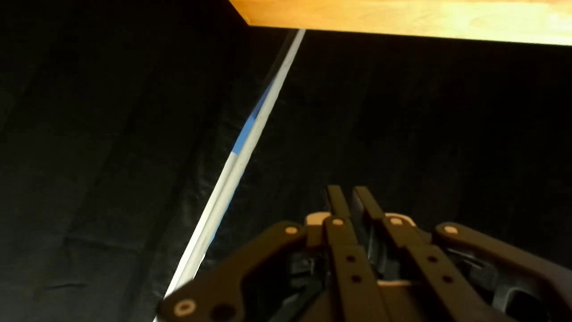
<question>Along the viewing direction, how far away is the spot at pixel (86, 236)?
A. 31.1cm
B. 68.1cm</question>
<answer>B. 68.1cm</answer>
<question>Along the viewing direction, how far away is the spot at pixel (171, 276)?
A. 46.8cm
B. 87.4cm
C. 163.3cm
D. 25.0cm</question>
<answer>B. 87.4cm</answer>
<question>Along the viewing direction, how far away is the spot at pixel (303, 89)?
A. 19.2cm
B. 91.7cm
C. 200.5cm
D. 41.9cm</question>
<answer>B. 91.7cm</answer>
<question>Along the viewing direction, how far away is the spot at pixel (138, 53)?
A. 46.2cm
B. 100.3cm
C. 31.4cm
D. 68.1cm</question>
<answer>D. 68.1cm</answer>
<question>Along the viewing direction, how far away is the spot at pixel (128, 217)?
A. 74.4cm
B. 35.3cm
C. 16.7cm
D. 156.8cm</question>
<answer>A. 74.4cm</answer>
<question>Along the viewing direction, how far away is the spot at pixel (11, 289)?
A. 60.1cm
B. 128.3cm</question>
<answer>A. 60.1cm</answer>
